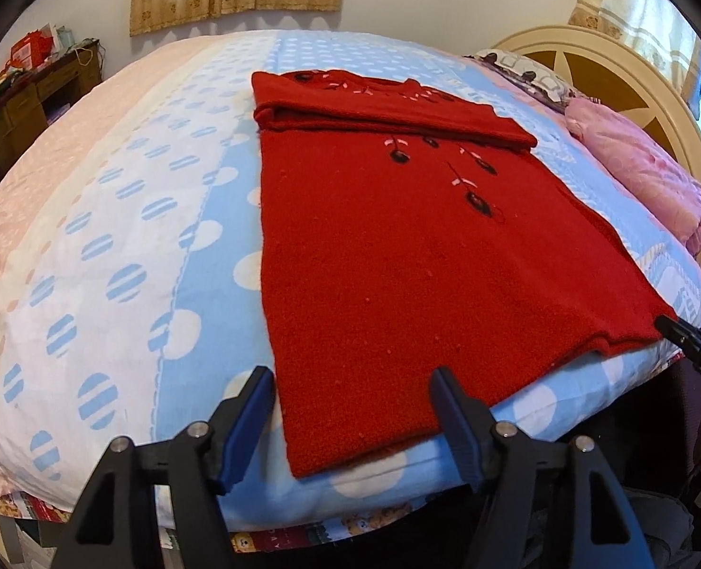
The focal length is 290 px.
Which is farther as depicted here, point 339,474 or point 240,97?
point 240,97

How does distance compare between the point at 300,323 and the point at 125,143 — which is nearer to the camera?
the point at 300,323

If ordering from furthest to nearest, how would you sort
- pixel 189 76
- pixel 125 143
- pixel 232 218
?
pixel 189 76 > pixel 125 143 > pixel 232 218

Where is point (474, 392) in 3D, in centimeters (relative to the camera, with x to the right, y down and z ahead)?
(5.4, 4.7, 11.2)

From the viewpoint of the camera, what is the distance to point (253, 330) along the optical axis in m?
0.131

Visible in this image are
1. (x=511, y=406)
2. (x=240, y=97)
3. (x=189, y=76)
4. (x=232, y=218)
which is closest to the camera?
(x=511, y=406)

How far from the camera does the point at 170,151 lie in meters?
0.233

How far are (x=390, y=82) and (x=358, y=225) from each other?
400 mm

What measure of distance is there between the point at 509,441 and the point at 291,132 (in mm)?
291

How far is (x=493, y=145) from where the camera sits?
0.317 m

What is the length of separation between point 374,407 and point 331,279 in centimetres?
6.7

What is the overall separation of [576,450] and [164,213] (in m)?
0.256

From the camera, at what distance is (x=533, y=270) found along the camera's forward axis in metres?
0.166

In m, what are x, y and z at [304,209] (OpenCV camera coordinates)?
(-0.029, -0.048, 0.181)

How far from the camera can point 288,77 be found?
357 millimetres

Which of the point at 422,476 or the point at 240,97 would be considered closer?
the point at 422,476

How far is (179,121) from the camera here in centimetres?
27.9

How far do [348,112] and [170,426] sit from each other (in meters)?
0.305

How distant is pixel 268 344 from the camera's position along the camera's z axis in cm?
12.7

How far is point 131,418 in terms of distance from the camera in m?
0.093

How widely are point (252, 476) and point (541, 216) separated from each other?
0.283 meters

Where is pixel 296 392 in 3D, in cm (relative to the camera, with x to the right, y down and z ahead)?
(-2.1, 4.2, 10.7)

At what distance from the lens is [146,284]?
0.452 ft
